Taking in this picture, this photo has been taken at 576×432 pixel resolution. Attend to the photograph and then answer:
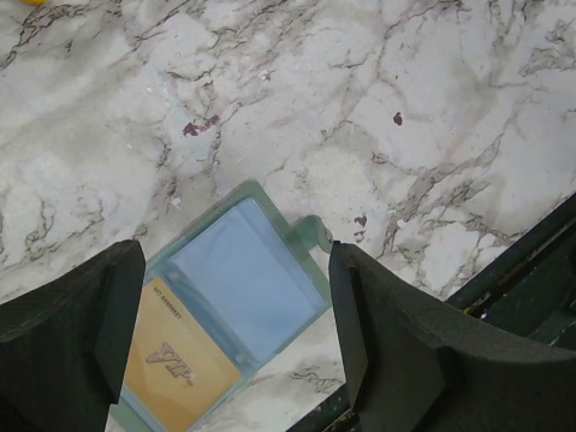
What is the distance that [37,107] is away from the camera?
0.261 metres

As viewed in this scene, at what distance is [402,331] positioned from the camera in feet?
0.273

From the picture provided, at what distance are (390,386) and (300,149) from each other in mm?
243

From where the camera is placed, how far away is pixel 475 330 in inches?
3.24

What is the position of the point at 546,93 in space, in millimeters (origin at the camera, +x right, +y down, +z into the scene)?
(214, -102, 398)

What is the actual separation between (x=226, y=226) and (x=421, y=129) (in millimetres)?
167

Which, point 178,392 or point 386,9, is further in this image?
point 386,9

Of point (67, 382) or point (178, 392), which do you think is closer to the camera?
point (67, 382)

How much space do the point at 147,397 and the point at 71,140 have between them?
160mm

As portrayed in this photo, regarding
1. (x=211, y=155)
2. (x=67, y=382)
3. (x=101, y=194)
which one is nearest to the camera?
(x=67, y=382)

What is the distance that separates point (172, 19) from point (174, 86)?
4.1 cm

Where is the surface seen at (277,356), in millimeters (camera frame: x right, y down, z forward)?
(-8, 96, 327)

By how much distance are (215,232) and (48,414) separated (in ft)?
0.697

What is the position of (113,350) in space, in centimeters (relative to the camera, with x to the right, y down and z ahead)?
(-4.4, 3.4, 11.7)

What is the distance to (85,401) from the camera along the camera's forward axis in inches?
3.89

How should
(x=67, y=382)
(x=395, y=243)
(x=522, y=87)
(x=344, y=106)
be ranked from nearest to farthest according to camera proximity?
(x=67, y=382), (x=344, y=106), (x=395, y=243), (x=522, y=87)

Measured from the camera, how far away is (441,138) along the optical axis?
0.363m

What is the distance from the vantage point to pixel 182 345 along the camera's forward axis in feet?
0.947

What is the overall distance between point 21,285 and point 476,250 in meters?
0.326

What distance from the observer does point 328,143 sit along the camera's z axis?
32.9 cm

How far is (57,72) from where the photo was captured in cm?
26.3

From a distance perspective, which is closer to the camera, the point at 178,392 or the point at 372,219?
the point at 178,392

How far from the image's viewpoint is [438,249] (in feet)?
1.210
